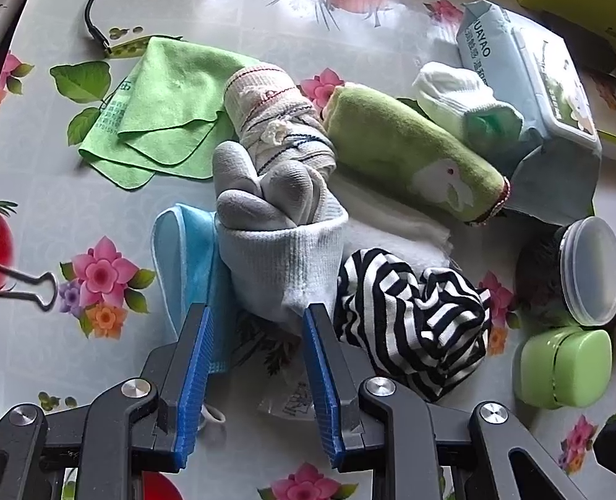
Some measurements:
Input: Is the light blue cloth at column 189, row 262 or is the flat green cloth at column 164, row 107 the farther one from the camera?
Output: The flat green cloth
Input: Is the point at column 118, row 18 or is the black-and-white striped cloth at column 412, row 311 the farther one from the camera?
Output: The point at column 118, row 18
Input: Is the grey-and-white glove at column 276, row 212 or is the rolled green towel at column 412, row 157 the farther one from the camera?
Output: The rolled green towel
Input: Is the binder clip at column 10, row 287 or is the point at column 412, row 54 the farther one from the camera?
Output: The point at column 412, row 54
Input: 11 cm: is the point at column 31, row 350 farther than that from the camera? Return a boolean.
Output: True
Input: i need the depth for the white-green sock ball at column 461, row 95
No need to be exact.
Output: 20 cm
